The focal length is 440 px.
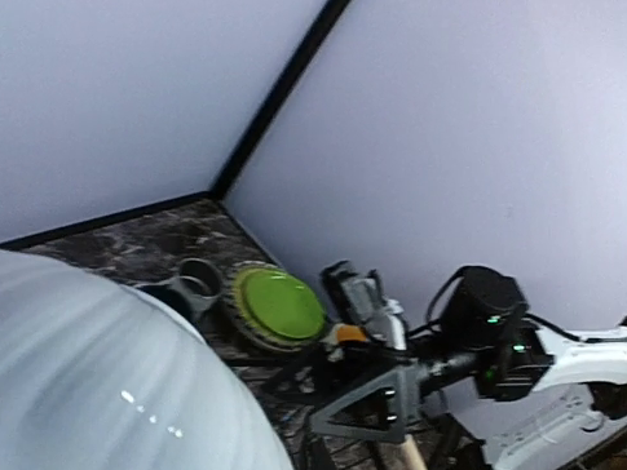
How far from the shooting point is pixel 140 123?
2.126 ft

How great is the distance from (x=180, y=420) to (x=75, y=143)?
0.603m

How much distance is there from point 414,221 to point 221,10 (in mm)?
505

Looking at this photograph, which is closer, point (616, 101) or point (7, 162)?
point (7, 162)

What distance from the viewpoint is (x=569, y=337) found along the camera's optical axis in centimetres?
45.1

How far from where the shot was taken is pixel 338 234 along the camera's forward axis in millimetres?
911

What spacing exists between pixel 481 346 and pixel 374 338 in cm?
10.1

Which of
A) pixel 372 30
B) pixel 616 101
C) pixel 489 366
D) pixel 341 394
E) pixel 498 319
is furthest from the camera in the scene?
pixel 372 30

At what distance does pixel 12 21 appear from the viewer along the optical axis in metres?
0.347

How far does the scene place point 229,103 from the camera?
79.9cm

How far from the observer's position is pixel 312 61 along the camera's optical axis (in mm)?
856

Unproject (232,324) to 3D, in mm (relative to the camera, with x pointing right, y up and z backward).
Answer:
(-135, -151, -727)

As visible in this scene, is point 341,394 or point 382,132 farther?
point 382,132

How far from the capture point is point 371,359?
0.356 m

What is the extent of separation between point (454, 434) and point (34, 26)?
1001 millimetres

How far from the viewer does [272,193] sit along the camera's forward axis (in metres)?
0.969

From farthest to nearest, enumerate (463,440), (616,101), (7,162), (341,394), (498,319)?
(463,440) → (616,101) → (7,162) → (498,319) → (341,394)

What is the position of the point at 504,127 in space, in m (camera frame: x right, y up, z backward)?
(0.334, 0.182, -0.707)

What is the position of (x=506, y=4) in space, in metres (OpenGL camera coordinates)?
(0.343, 0.392, -0.651)

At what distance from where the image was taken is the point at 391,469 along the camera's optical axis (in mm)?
675

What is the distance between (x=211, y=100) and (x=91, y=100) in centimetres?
26.0

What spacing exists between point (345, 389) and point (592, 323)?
0.616m

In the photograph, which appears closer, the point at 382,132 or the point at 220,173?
the point at 382,132
